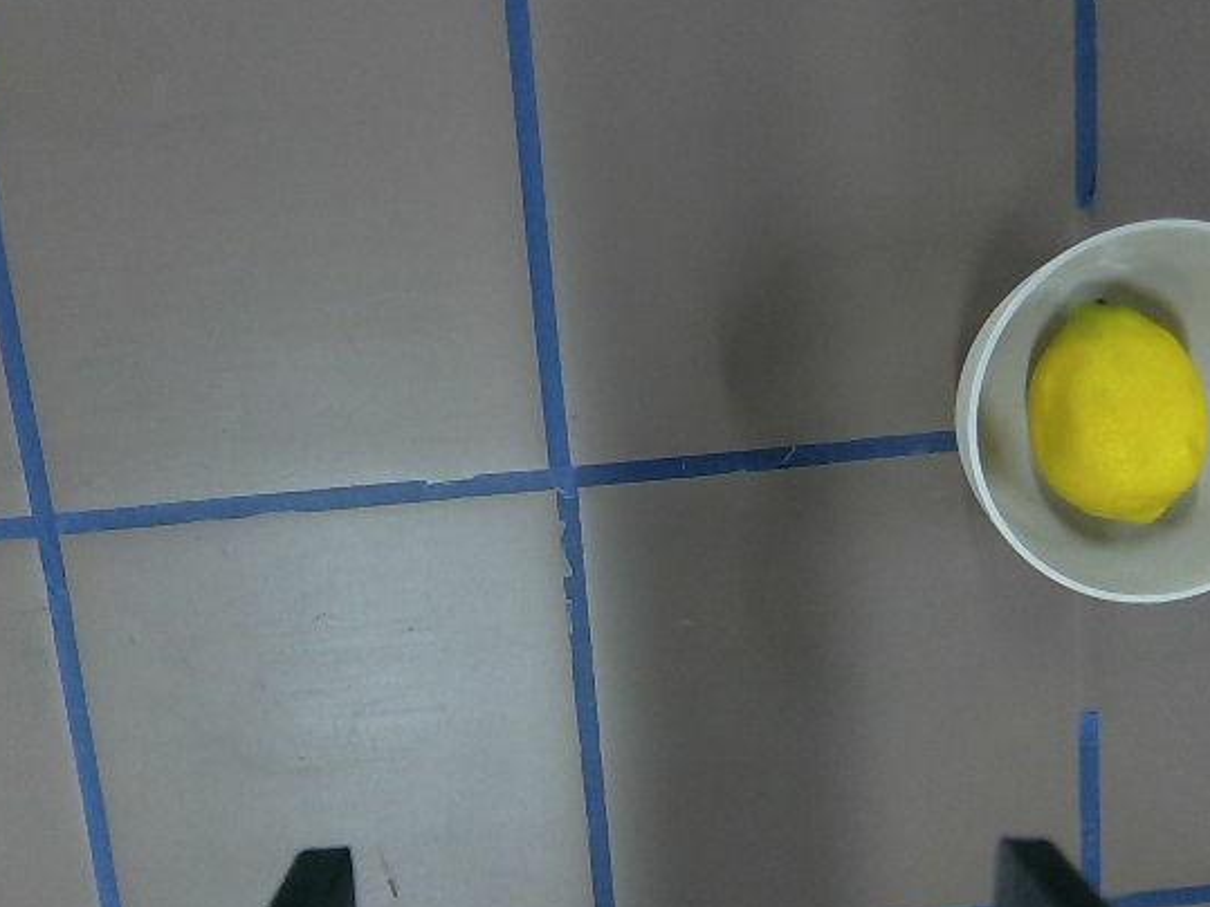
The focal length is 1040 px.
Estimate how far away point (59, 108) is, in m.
0.448
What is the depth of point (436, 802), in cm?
50.3
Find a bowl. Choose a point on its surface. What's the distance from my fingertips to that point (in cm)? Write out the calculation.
Where the fingertips would meet: pixel (668, 864), depth: about 16.0 cm
Bowl: pixel (1202, 279), depth: about 42.4 cm
Forward = object depth - fingertip depth = 42.4 - 16.0 = 26.4 cm
Right of the fingertips: about 23.9 cm
Down from the fingertips: about -14.4 cm
Total distance = sqrt(forward^2 + right^2 + down^2) = sqrt(26.4^2 + 23.9^2 + (-14.4)^2) = 38.4 cm
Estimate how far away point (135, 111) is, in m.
0.449
